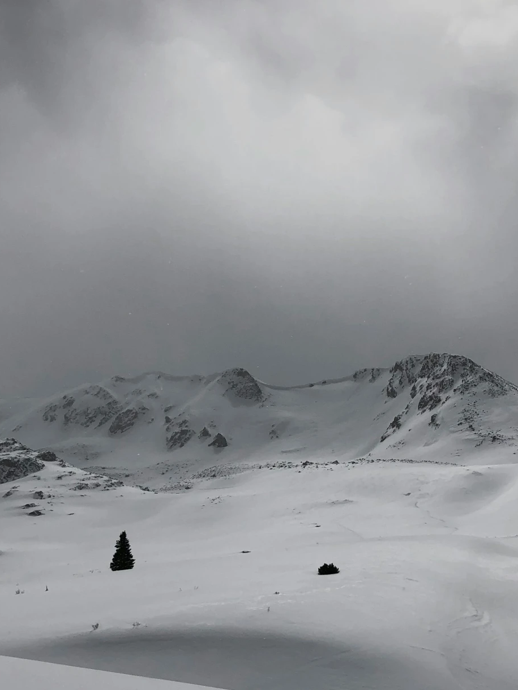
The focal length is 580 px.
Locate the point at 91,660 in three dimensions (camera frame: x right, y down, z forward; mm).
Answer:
(-6441, 12196, 20823)

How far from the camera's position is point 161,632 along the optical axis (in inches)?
866

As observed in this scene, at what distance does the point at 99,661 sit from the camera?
2062cm

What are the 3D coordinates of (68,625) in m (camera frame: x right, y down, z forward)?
(-8.67, 12.80, 24.78)

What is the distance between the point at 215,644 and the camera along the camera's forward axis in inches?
834

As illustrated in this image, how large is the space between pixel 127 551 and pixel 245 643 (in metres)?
27.3

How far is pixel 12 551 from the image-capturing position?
222ft

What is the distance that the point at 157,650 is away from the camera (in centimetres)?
2098

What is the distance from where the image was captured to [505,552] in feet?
159

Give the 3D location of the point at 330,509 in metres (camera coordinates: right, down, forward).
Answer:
(9.79, 22.98, 76.48)

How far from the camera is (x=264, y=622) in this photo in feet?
73.7

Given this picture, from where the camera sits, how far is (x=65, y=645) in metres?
22.2

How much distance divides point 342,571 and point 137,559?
2800 cm

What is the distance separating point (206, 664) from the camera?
66.1 ft
